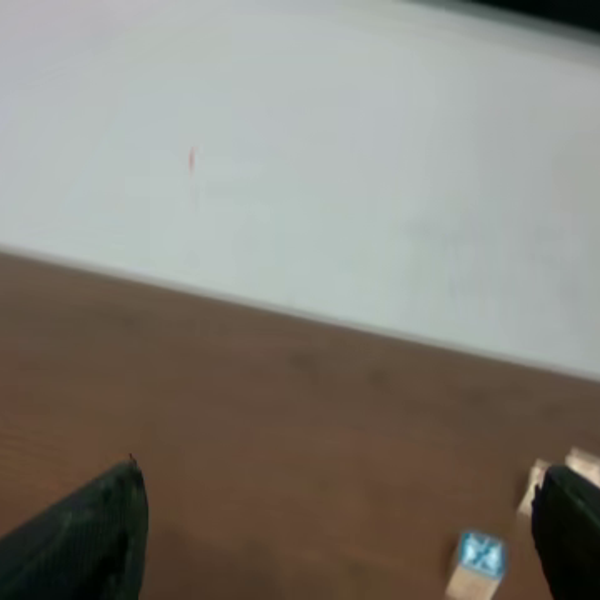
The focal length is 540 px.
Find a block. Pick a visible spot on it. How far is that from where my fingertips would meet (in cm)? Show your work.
Where the fingertips would meet: at (336, 492), depth ≈ 9.5 cm
Block: at (480, 549), depth ≈ 37.8 cm
Ahead = object depth − fingertip depth = 37.8 − 9.5 = 28.3 cm
Right of the fingertips ≈ 9.8 cm
Down from the fingertips ≈ 14.1 cm
Straight-line distance = √(ahead² + right² + down²) = √(28.3² + 9.8² + 14.1²) = 33.1 cm
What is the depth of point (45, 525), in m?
0.07
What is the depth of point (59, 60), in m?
0.58
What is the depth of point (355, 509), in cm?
42.8
